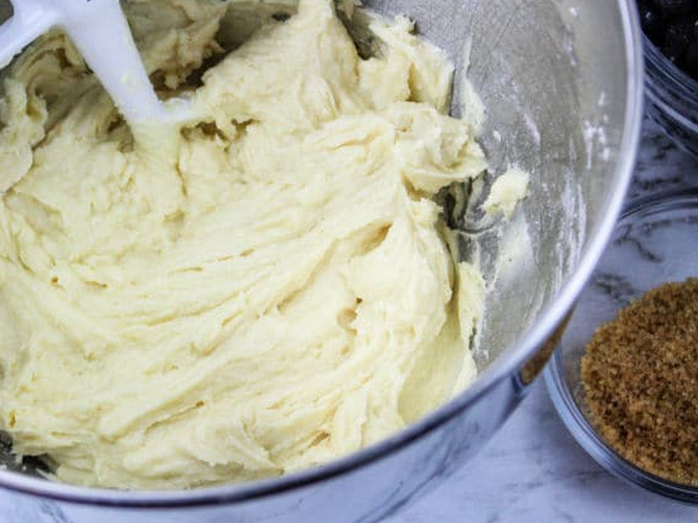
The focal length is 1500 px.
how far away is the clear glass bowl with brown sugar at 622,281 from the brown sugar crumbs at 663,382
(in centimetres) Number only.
5.2
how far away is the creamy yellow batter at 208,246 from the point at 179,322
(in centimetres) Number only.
2.7
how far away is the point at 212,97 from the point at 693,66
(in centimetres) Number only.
15.9
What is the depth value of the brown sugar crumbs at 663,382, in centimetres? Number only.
48.4
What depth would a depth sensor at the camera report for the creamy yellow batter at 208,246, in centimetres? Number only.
48.1
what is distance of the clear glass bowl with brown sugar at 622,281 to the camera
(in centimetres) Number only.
52.5
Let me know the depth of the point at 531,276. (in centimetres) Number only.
45.5
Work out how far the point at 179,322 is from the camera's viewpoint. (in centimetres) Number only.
47.1
